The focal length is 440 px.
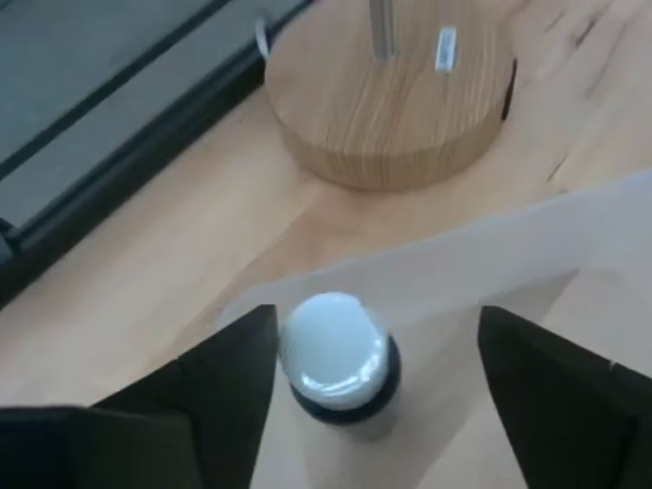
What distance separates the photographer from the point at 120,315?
24.3 centimetres

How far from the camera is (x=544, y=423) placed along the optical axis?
3.02 inches

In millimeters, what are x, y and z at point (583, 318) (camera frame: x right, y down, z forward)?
(118, 34, 194)

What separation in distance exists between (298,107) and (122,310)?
146 millimetres

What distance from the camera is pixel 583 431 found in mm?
66

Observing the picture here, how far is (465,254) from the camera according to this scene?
0.22 m

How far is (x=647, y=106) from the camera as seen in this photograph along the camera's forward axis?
9.44 inches

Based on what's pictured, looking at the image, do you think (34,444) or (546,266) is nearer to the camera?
(34,444)

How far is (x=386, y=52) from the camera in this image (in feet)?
0.79

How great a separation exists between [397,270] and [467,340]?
0.05 m

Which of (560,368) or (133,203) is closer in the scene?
(560,368)

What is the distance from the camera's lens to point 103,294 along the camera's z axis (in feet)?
0.82

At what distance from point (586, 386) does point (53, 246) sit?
280 mm

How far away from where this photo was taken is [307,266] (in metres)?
0.23

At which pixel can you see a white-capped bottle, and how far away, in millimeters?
(337,356), 106 millimeters

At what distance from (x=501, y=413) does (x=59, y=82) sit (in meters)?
2.12

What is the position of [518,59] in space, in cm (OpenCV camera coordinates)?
(12.3, -11.8, 27.3)
